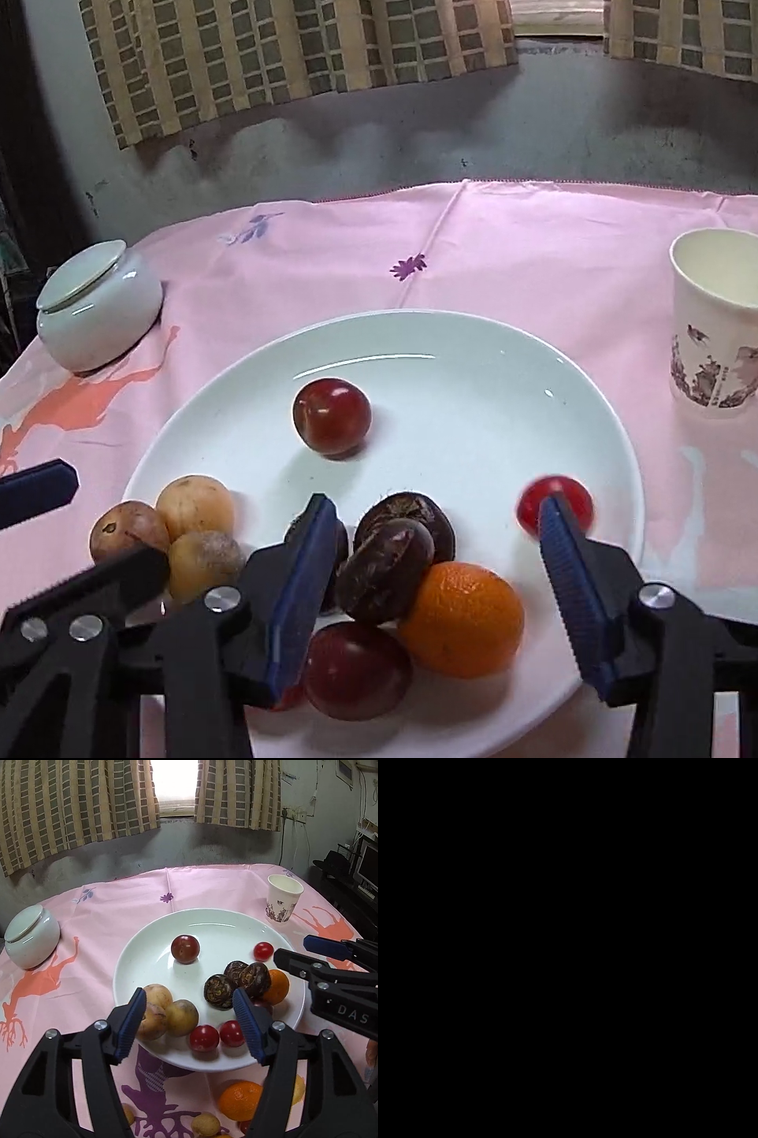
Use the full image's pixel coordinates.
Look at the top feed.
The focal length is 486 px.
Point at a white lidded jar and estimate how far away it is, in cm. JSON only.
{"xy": [96, 318], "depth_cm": 34.6}
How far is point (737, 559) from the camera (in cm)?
17.4
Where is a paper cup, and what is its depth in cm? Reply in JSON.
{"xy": [735, 318], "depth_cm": 18.2}
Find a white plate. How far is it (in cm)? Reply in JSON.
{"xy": [448, 372], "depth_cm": 27.6}
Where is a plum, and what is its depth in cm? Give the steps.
Pixel: (331, 416)
Opposite edges: (331, 377), (331, 459)
Size in the image = 459 - 377 = 82 px
Physical size ~ 4.2 cm
Depth = focal length * physical size / size in the image = 486 * 4.2 / 82 = 24.9 cm
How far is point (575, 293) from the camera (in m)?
0.318
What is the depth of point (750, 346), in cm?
19.1
